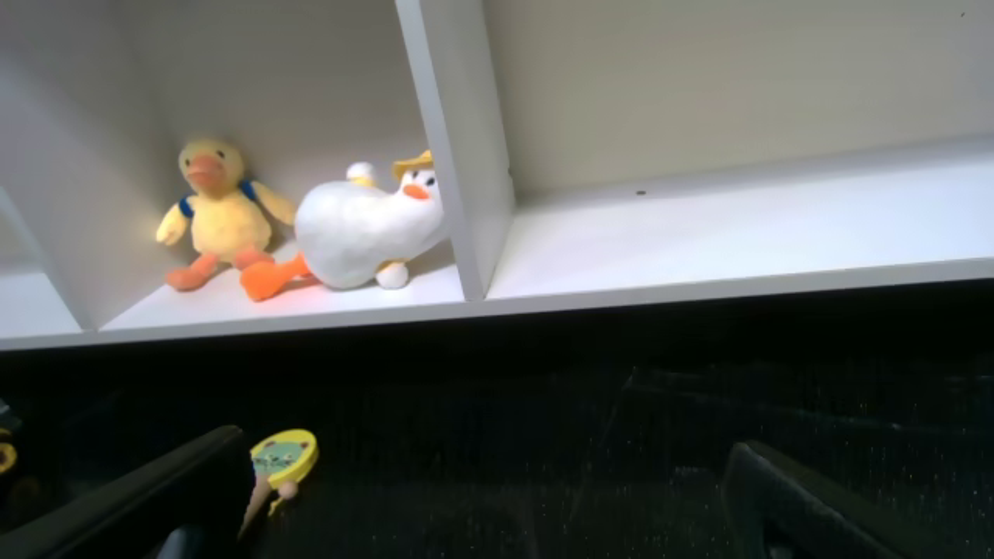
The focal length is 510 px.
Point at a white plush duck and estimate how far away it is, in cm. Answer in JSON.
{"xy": [365, 230], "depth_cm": 34.1}
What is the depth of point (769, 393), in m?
0.326
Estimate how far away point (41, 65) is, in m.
0.368
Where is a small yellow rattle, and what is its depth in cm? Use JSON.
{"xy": [280, 461], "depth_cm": 33.4}
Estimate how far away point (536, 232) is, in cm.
40.7
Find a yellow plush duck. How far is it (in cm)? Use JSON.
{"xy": [221, 210], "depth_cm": 43.9}
